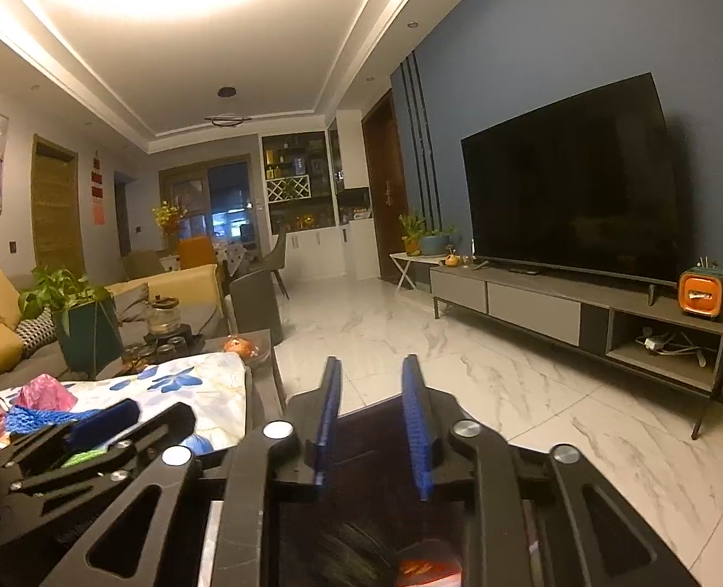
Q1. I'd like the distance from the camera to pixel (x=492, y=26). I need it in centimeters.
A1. 152.0

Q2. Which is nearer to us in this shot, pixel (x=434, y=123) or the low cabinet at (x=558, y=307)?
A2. low cabinet at (x=558, y=307)

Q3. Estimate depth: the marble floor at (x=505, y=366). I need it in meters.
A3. 1.504

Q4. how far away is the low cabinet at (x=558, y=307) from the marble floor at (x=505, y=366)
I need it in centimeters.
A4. 42.4

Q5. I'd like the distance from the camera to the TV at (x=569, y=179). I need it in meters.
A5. 1.285

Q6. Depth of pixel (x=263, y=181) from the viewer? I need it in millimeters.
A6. 4760

